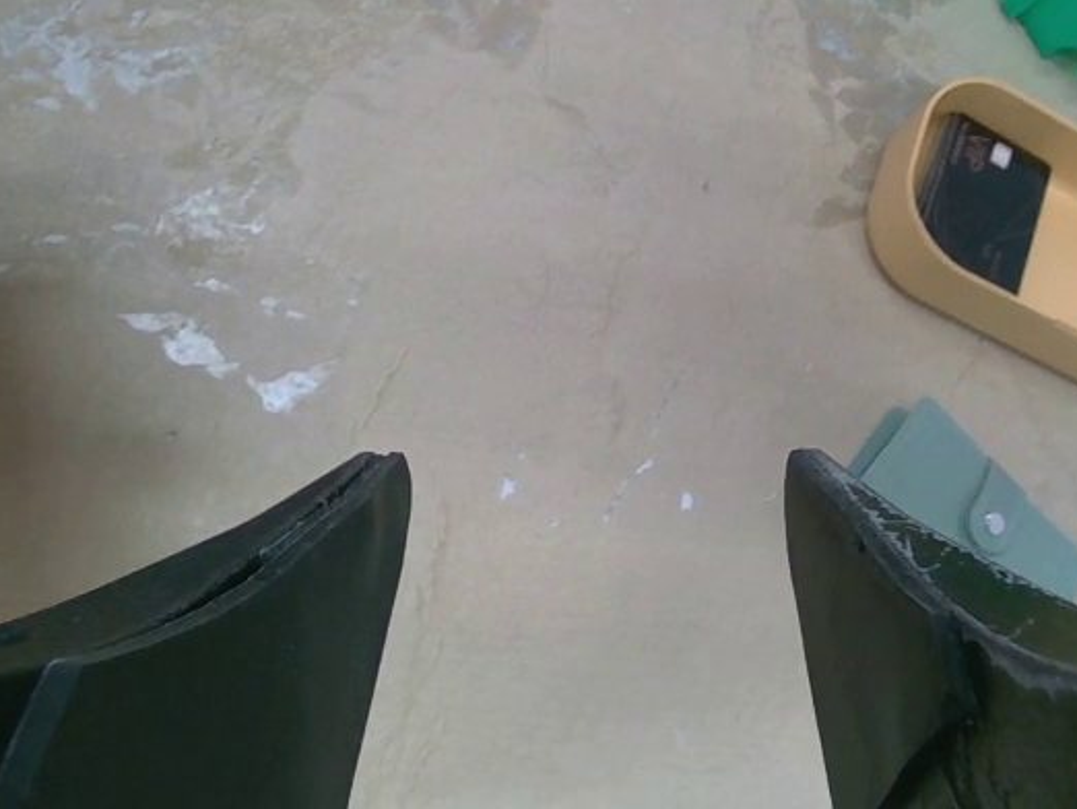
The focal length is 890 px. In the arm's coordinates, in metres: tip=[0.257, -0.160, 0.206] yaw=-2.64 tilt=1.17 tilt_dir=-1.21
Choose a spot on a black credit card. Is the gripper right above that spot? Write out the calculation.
Black credit card: pixel (983, 190)
Where the gripper would land: (454, 549)
Error right in the picture ≈ 0.225 m
Error up in the picture ≈ 0.162 m
Picture right, in the arm's axes = (cos(yaw), sin(yaw)) = (cos(-2.64), sin(-2.64)) = (-0.877, -0.481)
Picture up, in the arm's axes = (-sin(yaw), cos(yaw)) = (0.481, -0.877)
Move = error right * picture right + error up * picture up = 0.225 * (-0.877, -0.481) + 0.162 * (0.481, -0.877) = (-0.119, -0.250) m
Target = tip + move = (0.257, -0.160) + (-0.119, -0.250) = (0.138, -0.410) m
Distance to move = sqrt((-0.119)^2 + (-0.250)^2) = 0.277 m
Lined up (within 0.02 m)? 0.277 >= 0.02, so no
